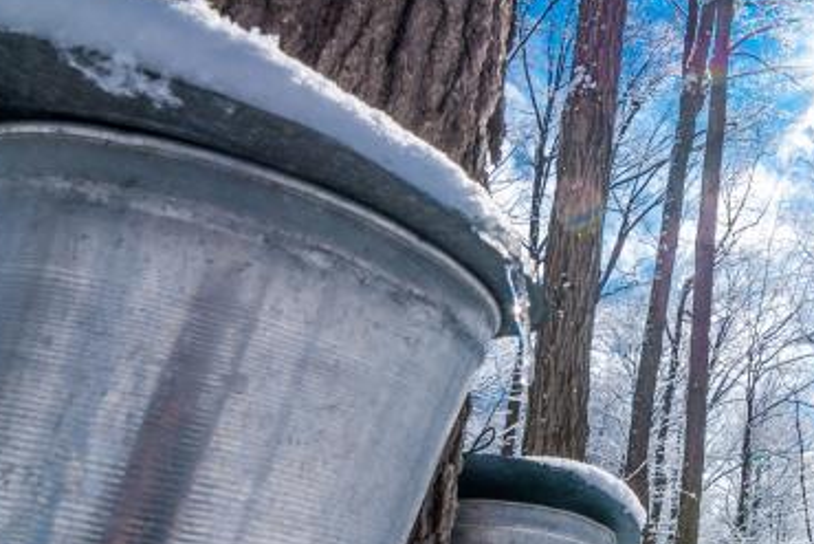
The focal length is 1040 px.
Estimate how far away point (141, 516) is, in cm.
38.6
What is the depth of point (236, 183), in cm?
40.6
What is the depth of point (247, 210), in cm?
40.7
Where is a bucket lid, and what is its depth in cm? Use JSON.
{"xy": [559, 494], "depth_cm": 68.2}
